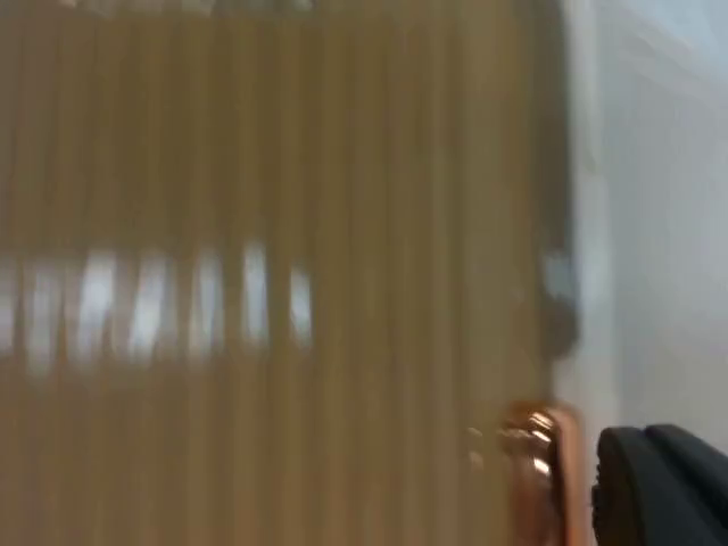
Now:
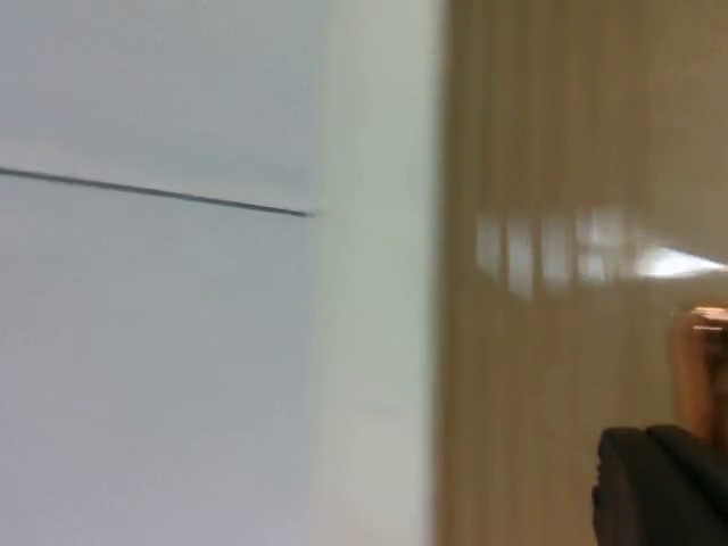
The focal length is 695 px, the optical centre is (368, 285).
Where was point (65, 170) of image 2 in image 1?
out of view
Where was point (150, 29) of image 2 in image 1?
out of view
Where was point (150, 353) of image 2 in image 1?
out of view
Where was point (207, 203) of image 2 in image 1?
out of view
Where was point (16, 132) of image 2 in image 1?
out of view
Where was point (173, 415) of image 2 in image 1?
out of view
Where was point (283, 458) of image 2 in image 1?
out of view
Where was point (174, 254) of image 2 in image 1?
out of view
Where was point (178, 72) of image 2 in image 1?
out of view
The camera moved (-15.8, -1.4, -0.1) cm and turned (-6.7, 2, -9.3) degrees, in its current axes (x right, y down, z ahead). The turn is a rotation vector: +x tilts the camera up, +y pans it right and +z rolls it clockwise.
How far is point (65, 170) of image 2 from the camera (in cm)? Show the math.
Same point in image 1: out of view, so can't triangulate
Depth by eye ≈ 33.8 cm
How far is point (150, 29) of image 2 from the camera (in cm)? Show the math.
Same point in image 1: out of view, so can't triangulate
Depth by eye ≈ 34.0 cm
